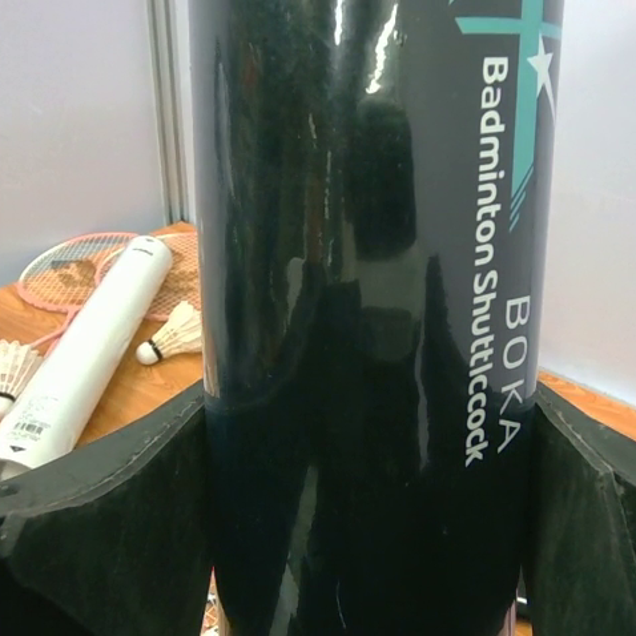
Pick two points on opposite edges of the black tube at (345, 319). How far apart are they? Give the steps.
Real span ≈ 5.9 cm
Opposite edges: (204, 319), (538, 319)
Span in the image = 538 - 204 = 334 px
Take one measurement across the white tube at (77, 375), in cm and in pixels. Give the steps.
Real span ≈ 6.6 cm
Opposite edges: (49, 355), (101, 392)
Span in the image = sqrt((101 - 49)^2 + (392 - 355)^2) = 64 px
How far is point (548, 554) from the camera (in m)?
0.107
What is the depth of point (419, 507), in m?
0.096
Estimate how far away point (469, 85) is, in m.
0.083
